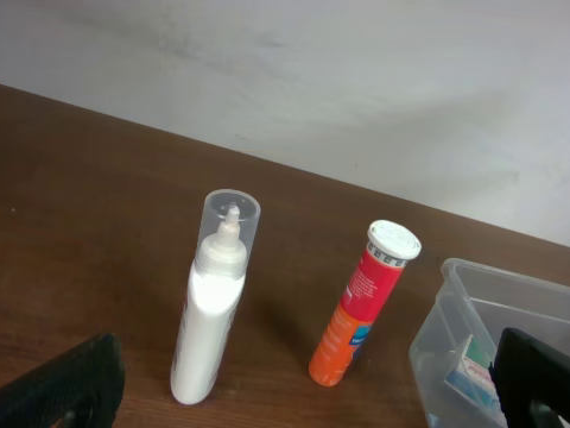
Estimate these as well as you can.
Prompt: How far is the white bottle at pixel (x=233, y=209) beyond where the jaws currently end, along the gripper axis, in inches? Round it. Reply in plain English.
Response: Counting only the direction the gripper points, the white bottle at pixel (x=233, y=209) is ahead of the jaw tips by 4 in.

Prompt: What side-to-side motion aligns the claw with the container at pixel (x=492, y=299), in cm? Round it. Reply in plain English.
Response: The lateral move that lines the hand up with the container at pixel (x=492, y=299) is 15 cm right.

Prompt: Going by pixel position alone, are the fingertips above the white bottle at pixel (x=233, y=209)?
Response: No.

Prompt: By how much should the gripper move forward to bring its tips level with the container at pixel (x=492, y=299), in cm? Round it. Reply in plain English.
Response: In the pointing direction, the distance still to close between the jaws and the container at pixel (x=492, y=299) is 19 cm.

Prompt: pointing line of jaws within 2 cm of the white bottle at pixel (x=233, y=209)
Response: no

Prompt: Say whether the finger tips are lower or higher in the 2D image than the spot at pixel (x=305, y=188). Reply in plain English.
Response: In the 2D image, the finger tips appear lower than the spot at pixel (x=305, y=188).

